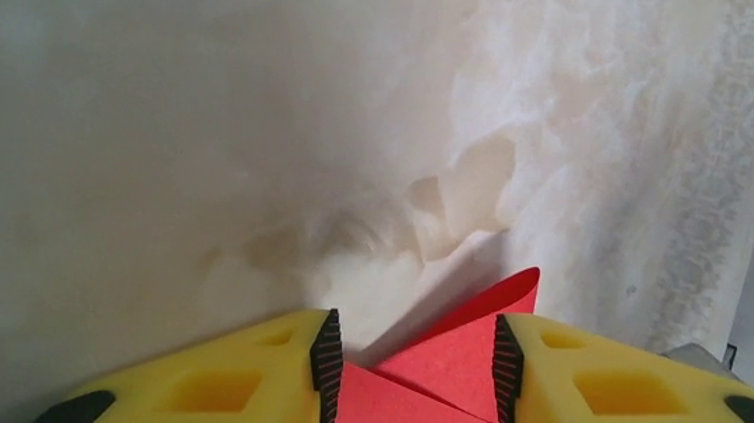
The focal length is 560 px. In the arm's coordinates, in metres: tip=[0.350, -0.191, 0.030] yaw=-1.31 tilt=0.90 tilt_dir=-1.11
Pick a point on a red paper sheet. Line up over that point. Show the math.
Red paper sheet: pixel (417, 412)
Going straight down, the gripper lands at: (352, 304)
Offset right in the picture: about 0.016 m
Offset up in the picture: about -0.036 m
Picture right, in the arm's axes = (cos(yaw), sin(yaw)) = (cos(-1.31), sin(-1.31)) = (0.258, -0.966)
Picture up, in the arm's axes = (-sin(yaw), cos(yaw)) = (0.966, 0.258)
Move = offset right * picture right + offset up * picture up = 0.016 * (0.258, -0.966) + (-0.036) * (0.966, 0.258) = (-0.031, -0.025) m
Goal = tip + move = (0.350, -0.191) + (-0.031, -0.025) = (0.319, -0.216) m
Length of the move = sqrt((-0.031)^2 + (-0.025)^2) = 0.040 m
Lined up to begin with (within 0.02 m)? 0.040 >= 0.02, so no
